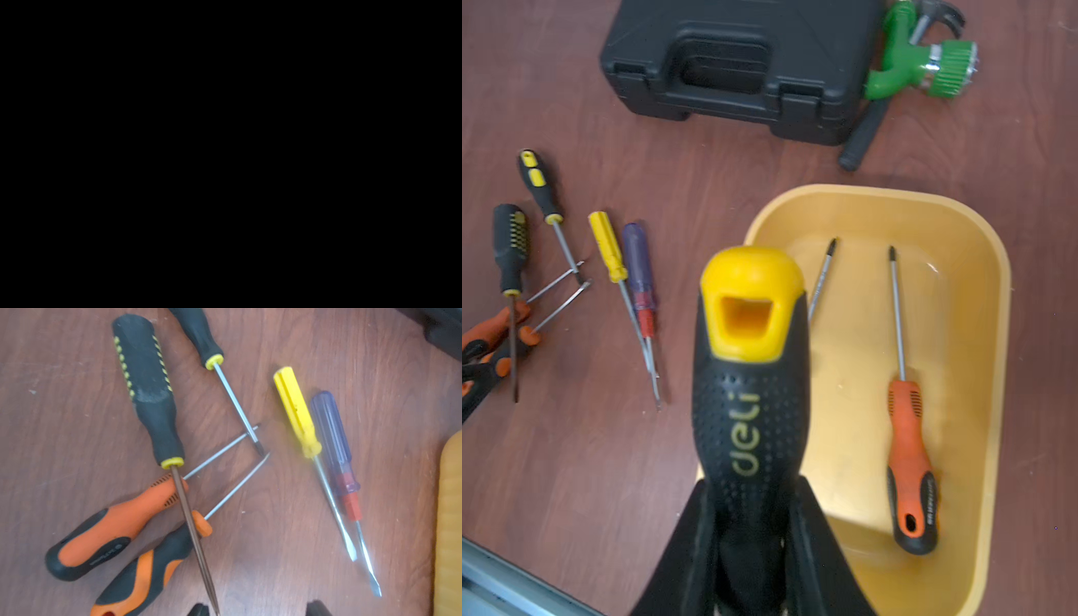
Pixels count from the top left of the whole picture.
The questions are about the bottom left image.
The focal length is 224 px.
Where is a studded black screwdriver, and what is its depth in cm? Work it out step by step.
Position in the image: (147, 386)
Opposite edges: (128, 314), (214, 610)
Span in the image = √((214 − 128)² + (610 − 314)²) = 308 px
Physical span ≈ 17.6 cm
Depth = focal length × physical span ÷ span in the image = 224 × 17.6 ÷ 308 = 12.8 cm
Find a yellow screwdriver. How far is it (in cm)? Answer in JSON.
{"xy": [295, 411], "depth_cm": 17.4}
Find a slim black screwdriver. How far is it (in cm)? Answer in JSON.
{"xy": [194, 325], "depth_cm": 15.6}
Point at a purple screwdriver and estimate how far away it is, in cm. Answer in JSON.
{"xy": [332, 433], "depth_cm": 18.1}
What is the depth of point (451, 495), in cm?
20.5
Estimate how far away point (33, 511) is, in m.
0.135
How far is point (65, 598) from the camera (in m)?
0.136
